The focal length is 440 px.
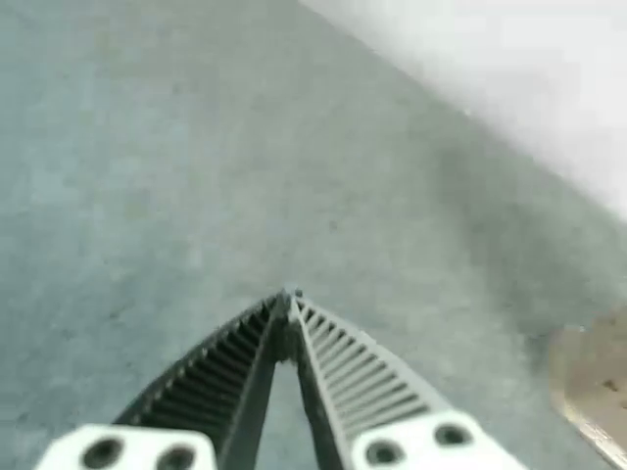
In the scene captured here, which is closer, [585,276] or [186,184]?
[186,184]

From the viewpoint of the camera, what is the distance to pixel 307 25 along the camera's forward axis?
0.362 meters

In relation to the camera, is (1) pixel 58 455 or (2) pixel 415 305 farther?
(2) pixel 415 305

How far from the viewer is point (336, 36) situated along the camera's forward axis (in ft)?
1.220

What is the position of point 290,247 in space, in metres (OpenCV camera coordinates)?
(-0.011, 0.006, 0.231)

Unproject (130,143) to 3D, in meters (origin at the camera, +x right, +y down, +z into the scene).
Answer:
(-0.093, -0.047, 0.228)

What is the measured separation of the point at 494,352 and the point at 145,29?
0.285 m

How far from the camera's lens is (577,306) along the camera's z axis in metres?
0.298

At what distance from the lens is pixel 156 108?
0.247m

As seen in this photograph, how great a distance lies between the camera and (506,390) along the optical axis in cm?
23.5

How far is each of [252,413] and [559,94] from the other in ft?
1.346

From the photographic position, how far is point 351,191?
274 mm

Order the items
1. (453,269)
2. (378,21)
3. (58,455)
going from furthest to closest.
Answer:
1. (378,21)
2. (453,269)
3. (58,455)

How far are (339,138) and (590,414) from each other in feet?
0.718

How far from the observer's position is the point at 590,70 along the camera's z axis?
37.2 centimetres

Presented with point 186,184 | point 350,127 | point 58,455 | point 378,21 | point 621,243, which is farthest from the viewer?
point 378,21

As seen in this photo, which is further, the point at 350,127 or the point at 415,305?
the point at 350,127

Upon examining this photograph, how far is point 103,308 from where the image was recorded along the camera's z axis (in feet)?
0.586

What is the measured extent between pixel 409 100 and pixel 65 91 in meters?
0.248

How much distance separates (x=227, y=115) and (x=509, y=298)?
207mm

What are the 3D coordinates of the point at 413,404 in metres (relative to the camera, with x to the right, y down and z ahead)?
(0.019, 0.032, 0.084)

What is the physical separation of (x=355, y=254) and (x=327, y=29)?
0.222 m

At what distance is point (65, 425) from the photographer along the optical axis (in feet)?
0.500
